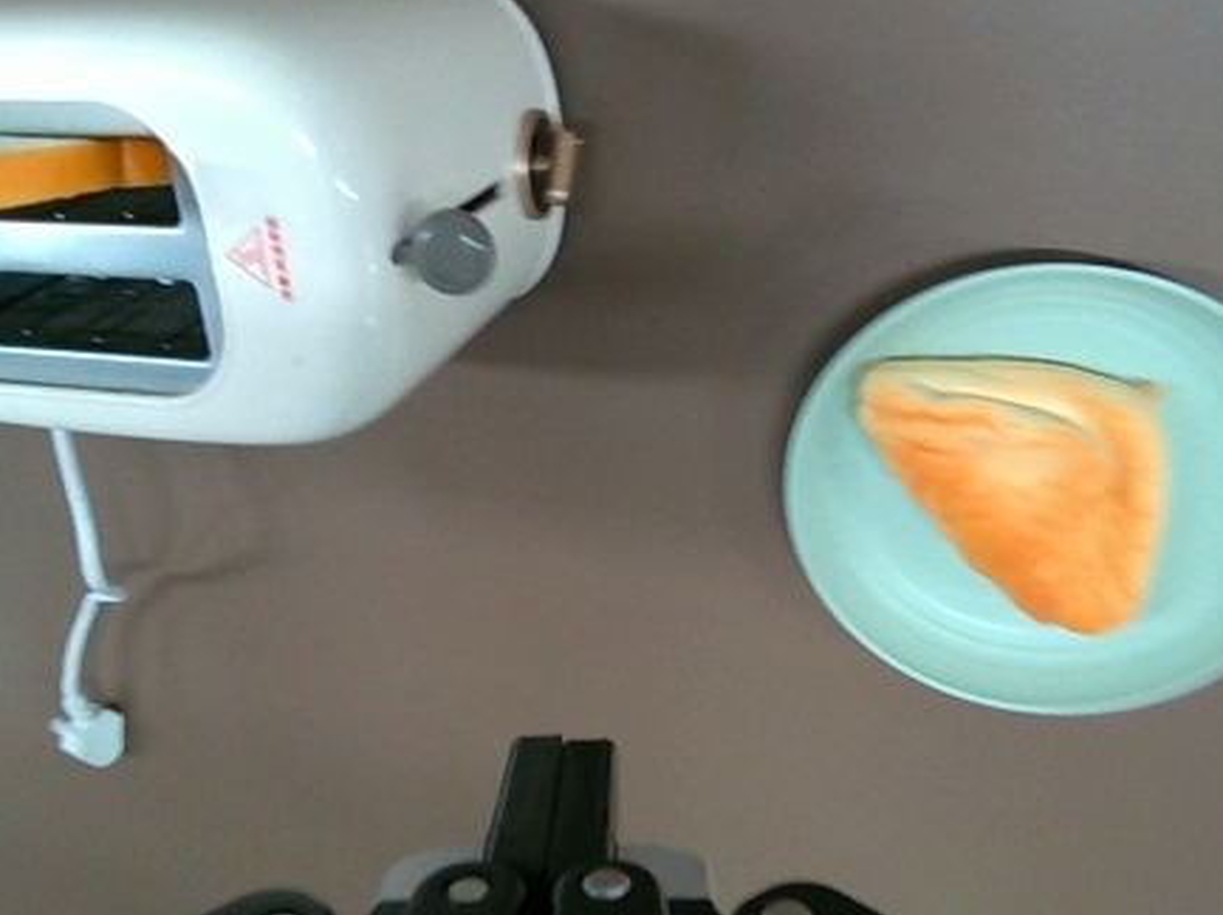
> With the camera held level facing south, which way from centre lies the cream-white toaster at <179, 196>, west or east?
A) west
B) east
B
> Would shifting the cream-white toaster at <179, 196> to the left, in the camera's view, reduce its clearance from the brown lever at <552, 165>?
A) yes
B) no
B
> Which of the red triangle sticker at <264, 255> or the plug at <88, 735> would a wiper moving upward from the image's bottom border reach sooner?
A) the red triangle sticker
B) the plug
B
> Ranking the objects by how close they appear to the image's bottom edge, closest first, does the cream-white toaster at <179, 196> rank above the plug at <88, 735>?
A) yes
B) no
B
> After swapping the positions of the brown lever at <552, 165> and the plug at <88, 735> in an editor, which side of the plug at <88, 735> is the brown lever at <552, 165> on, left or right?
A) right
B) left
B
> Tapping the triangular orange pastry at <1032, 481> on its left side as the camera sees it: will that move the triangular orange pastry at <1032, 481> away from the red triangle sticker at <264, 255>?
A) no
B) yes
B
